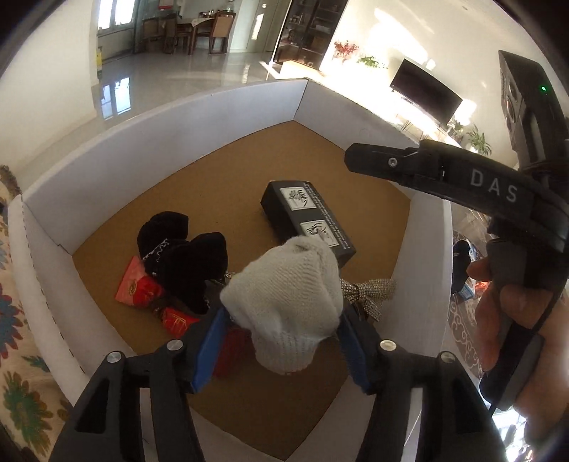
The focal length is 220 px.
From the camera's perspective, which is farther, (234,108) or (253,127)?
(253,127)

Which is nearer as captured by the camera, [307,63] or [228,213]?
[228,213]

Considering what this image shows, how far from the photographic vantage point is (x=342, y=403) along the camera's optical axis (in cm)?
14.2

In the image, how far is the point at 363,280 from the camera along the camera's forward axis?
0.24m

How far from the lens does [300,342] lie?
95 mm

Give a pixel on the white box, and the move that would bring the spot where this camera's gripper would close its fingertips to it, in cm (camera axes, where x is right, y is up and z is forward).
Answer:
(171, 132), offset (-11.9, 16.2, 6.9)

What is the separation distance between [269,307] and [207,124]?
252mm

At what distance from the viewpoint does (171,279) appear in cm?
15.2

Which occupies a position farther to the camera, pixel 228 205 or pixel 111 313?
pixel 228 205

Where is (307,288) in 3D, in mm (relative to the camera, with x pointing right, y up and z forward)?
(13, -18, 93)

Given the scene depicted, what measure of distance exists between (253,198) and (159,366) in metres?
0.23

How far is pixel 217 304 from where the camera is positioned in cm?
10.0

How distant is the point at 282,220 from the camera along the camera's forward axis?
22.3 cm

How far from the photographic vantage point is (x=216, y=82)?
5.610 ft

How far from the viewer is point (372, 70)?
6.064 ft

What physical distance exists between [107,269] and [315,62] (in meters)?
3.21

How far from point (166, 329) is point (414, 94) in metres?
3.02

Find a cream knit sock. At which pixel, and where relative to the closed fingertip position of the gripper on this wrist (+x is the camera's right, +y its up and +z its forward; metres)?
[288,295], offset (0.005, 0.013, -0.038)

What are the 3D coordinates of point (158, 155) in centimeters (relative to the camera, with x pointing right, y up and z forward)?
(-13.8, 10.4, 20.9)
